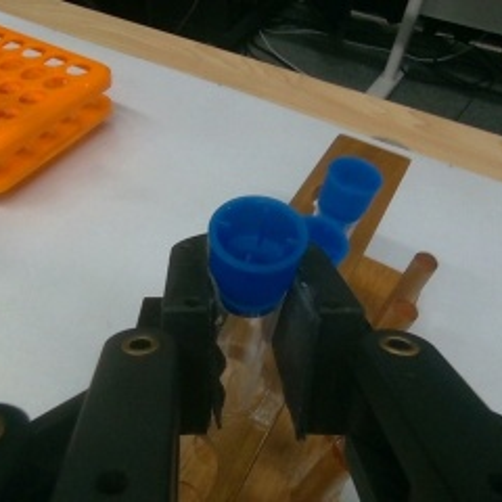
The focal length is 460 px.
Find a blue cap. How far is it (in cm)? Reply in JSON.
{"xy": [354, 180], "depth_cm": 13.3}
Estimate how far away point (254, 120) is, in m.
0.369
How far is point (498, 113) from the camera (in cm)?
151.6
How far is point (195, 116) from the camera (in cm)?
37.2
